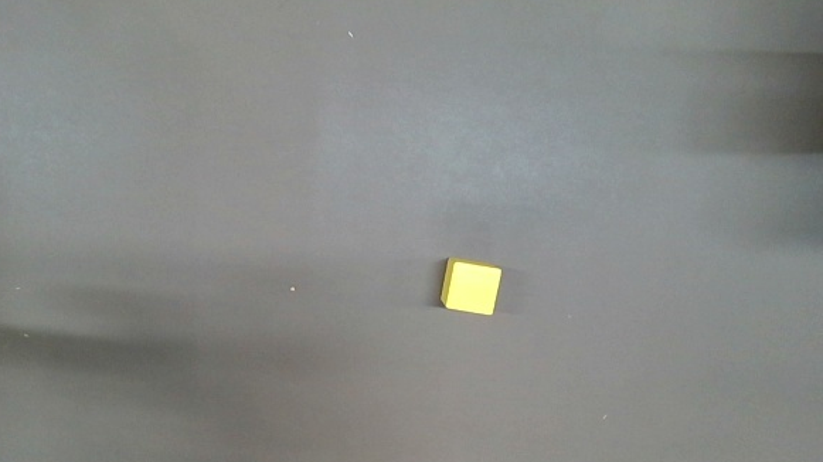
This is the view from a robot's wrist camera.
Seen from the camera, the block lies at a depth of 22.1 inches.
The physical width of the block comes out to 2.4 inches.
